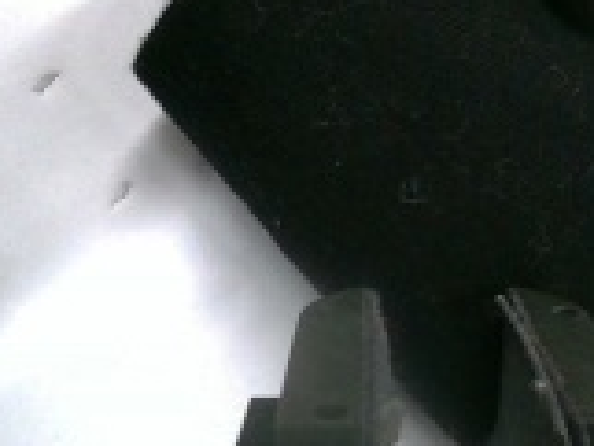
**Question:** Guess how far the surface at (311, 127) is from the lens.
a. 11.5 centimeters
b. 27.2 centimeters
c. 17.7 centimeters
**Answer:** a

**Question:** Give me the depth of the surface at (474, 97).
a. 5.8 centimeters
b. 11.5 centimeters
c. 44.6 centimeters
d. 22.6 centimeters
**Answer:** b

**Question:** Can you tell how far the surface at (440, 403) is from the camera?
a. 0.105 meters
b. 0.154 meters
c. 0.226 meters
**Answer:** a

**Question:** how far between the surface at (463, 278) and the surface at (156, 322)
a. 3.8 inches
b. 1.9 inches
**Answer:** b

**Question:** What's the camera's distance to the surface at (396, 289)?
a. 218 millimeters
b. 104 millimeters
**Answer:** b

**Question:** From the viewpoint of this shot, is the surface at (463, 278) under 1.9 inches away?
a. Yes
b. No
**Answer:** b

